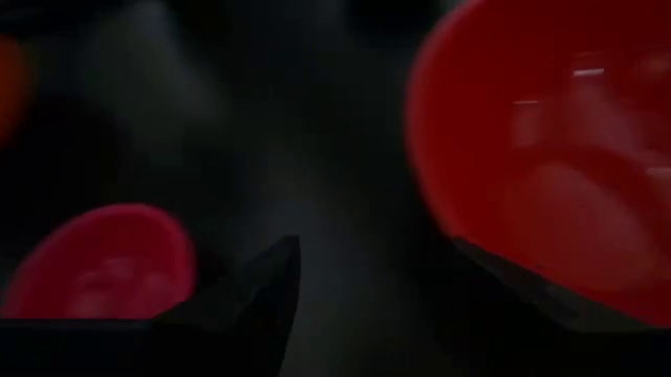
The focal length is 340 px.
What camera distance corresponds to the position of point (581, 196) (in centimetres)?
22.2

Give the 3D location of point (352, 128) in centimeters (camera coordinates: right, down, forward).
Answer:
(1.3, -5.3, 29.5)

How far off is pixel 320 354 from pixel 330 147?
159mm

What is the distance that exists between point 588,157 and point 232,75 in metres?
0.312

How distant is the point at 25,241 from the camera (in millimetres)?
283

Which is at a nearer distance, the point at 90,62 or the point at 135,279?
the point at 135,279

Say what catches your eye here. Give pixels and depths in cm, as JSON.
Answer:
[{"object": "pink bowl", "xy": [100, 261], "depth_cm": 24.0}, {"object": "red bowl", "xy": [545, 157], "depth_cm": 23.4}]

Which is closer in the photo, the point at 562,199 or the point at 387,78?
the point at 562,199

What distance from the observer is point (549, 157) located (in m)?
0.234

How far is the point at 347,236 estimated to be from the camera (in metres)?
0.251

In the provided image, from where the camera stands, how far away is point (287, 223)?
0.856ft

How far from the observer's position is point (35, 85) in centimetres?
37.4

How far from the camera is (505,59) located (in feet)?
0.733

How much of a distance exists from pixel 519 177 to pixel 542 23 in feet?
0.324

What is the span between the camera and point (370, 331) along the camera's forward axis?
21.9cm

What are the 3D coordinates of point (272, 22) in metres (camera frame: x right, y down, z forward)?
(-0.072, -0.184, 0.373)
